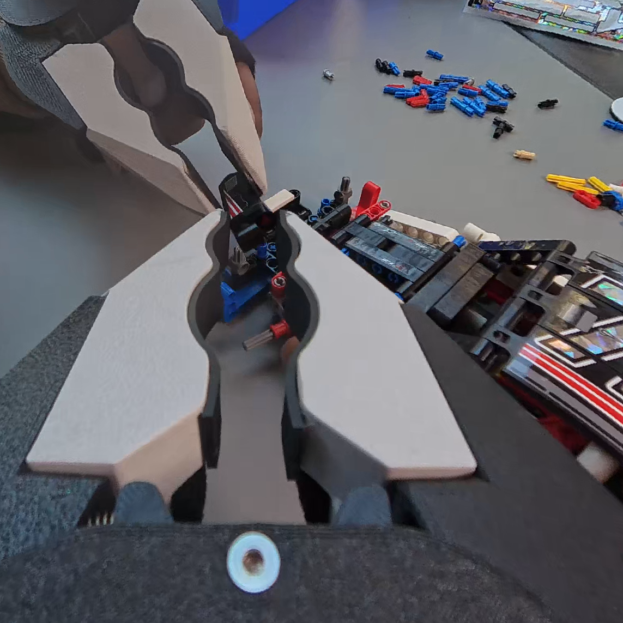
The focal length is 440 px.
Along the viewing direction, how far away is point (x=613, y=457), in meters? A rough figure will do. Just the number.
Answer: 0.14
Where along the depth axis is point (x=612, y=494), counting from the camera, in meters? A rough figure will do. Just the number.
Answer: 0.14
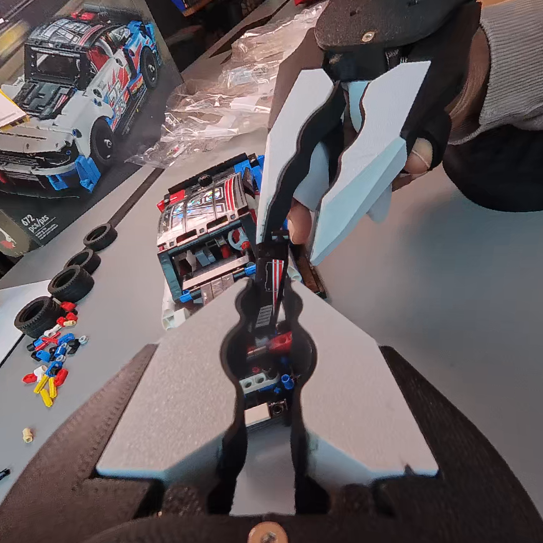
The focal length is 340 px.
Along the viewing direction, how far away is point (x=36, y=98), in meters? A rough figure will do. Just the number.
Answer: 0.50
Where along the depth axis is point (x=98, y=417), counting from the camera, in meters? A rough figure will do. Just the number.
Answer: 0.07
